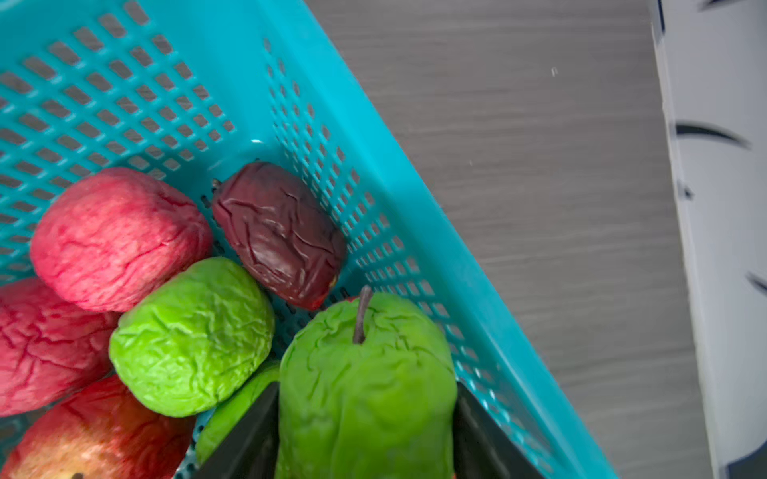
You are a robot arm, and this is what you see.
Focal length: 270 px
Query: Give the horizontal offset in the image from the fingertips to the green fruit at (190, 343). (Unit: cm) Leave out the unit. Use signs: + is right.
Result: -8
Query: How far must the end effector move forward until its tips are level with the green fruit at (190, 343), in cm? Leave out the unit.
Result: 3
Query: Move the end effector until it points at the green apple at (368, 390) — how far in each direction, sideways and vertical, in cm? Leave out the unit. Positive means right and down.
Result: (0, -2)
